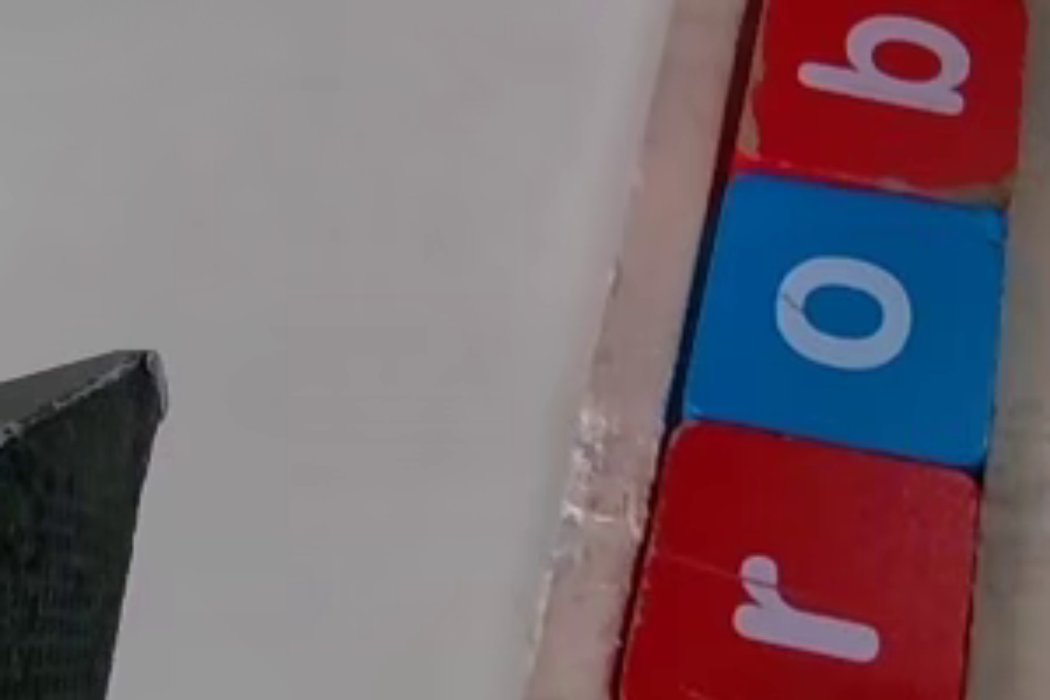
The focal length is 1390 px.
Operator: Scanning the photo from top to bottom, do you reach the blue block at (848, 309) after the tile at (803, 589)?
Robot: No.
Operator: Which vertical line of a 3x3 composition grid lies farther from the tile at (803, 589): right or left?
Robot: Left.
